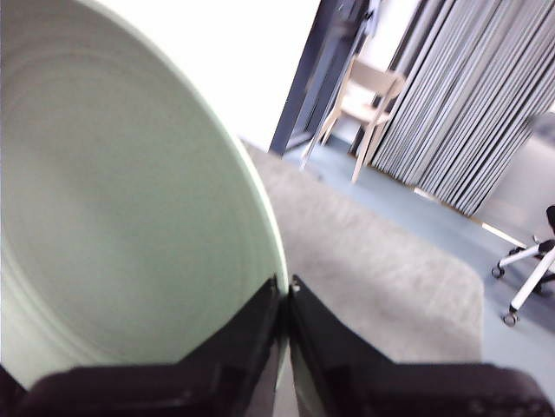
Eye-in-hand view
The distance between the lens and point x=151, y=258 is 162mm.
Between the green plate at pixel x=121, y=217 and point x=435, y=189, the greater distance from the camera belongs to point x=435, y=189.
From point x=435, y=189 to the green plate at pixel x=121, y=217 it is 3342mm.
